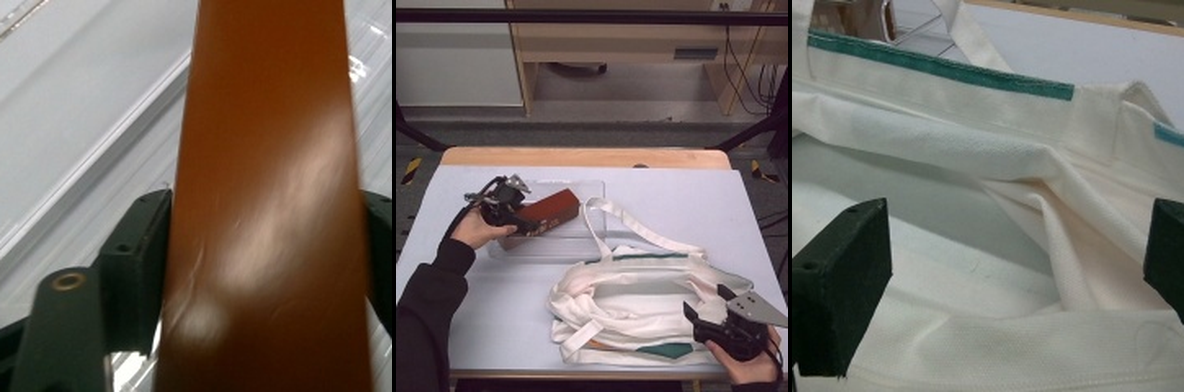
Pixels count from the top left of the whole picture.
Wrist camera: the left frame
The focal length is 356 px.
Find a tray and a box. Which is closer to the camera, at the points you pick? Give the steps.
Tray: pixel (41, 154), depth ≈ 17.1 cm
Box: pixel (270, 164), depth ≈ 8.7 cm
Depths: 8.7 < 17.1
Answer: box
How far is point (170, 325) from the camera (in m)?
0.075
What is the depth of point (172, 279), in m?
0.078
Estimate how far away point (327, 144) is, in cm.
8.8
